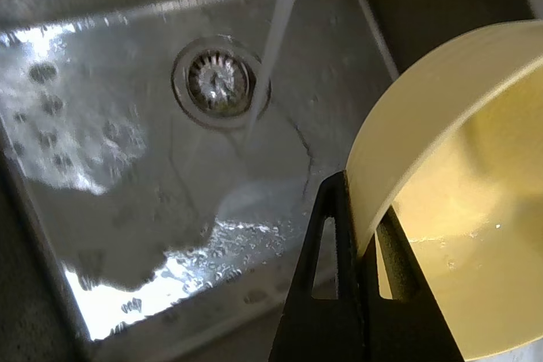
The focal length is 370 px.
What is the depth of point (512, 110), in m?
0.140
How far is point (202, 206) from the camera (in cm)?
43.6
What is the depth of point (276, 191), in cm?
46.4
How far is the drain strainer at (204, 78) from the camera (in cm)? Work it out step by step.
Actual span ≈ 9.9 cm
Edge pixels: (172, 72), (253, 89)
Span in pixels = √((253 − 172)² + (89 − 72)²) = 83 px
Depth = focal length × actual span / span in pixels = 370 × 9.9 / 83 = 44.1 cm
